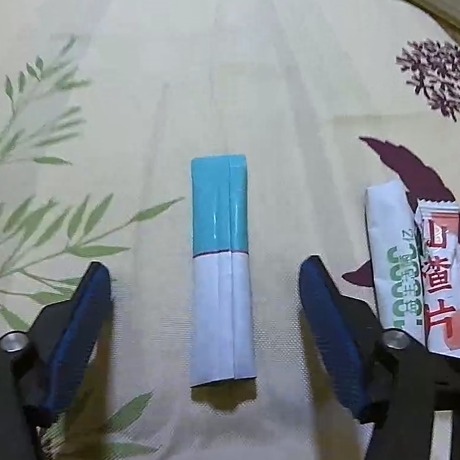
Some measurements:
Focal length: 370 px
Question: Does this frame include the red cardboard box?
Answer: no

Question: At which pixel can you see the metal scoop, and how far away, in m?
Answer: I don't see any metal scoop in this image.

